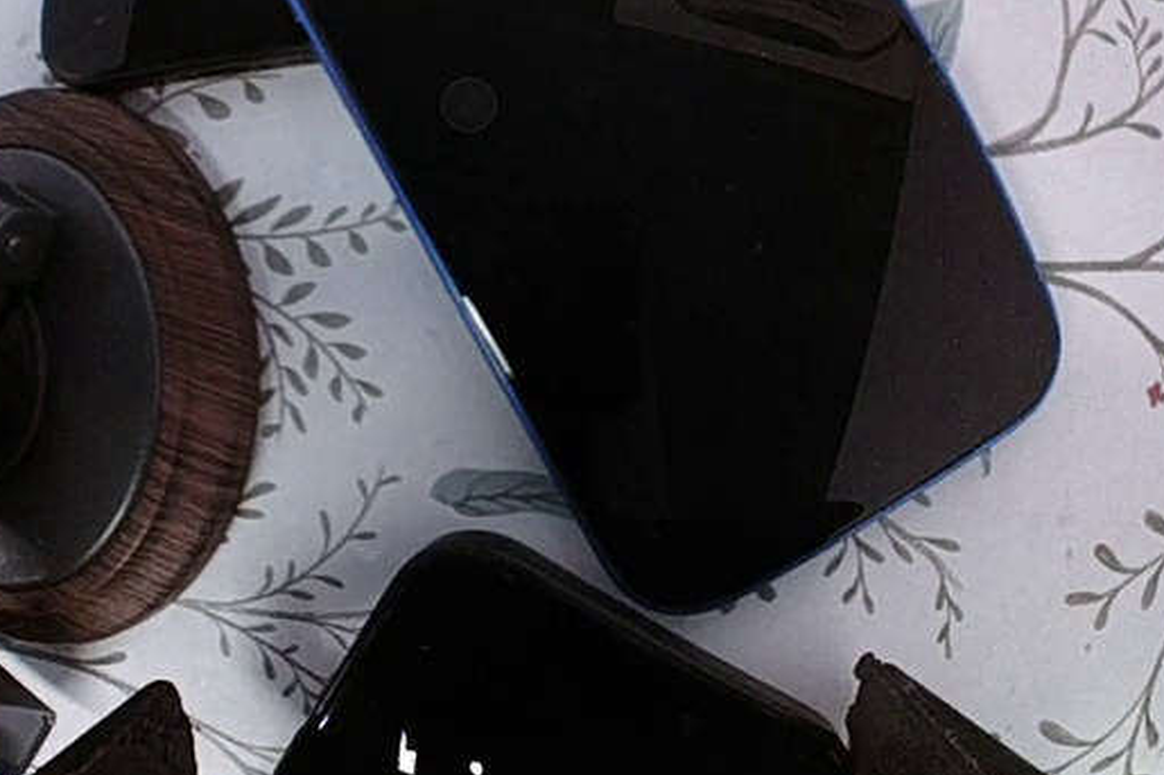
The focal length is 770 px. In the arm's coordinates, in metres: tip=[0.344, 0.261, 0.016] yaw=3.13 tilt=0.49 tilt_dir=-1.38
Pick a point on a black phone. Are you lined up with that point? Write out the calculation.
Black phone: pixel (511, 728)
Spot straight below the gripper: (521, 728)
Error right in the picture ≈ -0.001 m
Error up in the picture ≈ 0.001 m
Picture right, in the arm's axes = (cos(yaw), sin(yaw)) = (cos(3.13), sin(3.13)) = (-1.000, 0.012)
Picture up, in the arm's axes = (-sin(yaw), cos(yaw)) = (-0.012, -1.000)
Move = error right * picture right + error up * picture up = -0.001 * (-1.000, 0.012) + 0.001 * (-0.012, -1.000) = (0.001, -0.001) m
Target = tip + move = (0.344, 0.261) + (0.001, -0.001) = (0.345, 0.260) m
Length of the move = sqrt(0.001^2 + (-0.001)^2) = 0.001 m
Lined up (within 0.02 m)? 0.001 < 0.02, so yes
